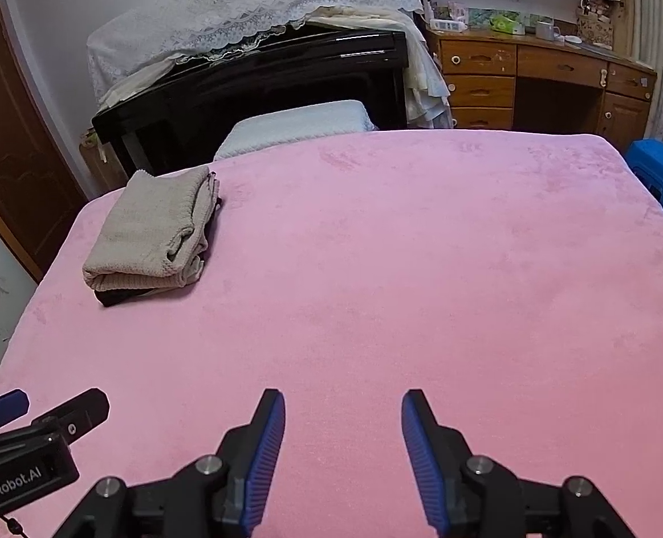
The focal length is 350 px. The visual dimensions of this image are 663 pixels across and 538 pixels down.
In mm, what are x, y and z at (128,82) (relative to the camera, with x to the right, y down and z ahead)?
(-994, -952, 1336)

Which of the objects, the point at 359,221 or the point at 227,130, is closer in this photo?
the point at 359,221

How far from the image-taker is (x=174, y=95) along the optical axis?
4.425 feet

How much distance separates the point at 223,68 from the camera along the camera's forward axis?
128.7 cm

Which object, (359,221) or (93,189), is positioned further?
(93,189)

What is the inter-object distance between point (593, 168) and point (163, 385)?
1028mm

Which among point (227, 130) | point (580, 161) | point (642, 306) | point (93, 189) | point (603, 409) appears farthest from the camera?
point (93, 189)

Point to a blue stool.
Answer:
(660, 182)

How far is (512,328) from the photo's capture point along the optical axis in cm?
43.6

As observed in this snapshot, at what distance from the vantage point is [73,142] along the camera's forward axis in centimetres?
200.0

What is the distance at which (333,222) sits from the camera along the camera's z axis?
0.620m

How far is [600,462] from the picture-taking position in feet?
0.925

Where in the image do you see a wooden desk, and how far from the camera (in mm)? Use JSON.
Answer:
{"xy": [541, 79], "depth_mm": 1265}

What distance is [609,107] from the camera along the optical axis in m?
1.207

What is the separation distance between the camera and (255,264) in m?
0.552

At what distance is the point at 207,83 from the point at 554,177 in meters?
1.382

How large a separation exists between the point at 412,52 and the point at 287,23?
1.759ft

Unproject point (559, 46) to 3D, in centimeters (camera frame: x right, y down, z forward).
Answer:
(100.0, -105.2, 109.0)

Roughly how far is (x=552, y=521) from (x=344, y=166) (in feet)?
2.553
